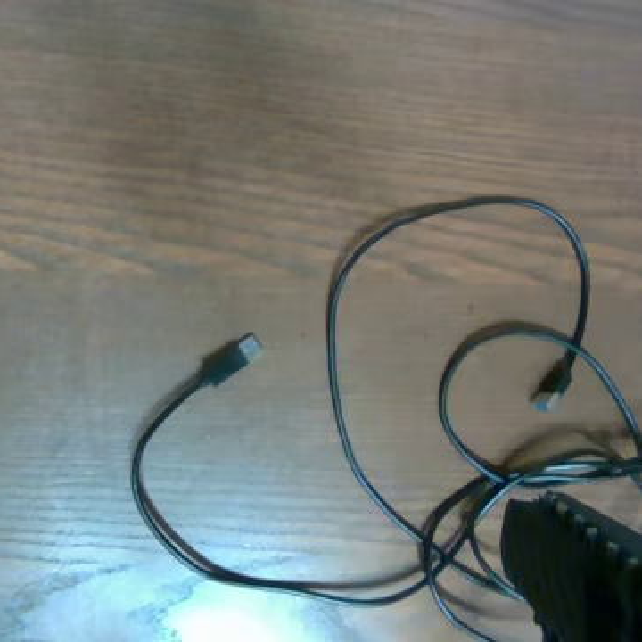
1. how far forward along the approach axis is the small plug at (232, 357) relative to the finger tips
It's 0.251 metres.
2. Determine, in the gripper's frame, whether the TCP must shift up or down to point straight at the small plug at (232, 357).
It's down in the gripper's frame.
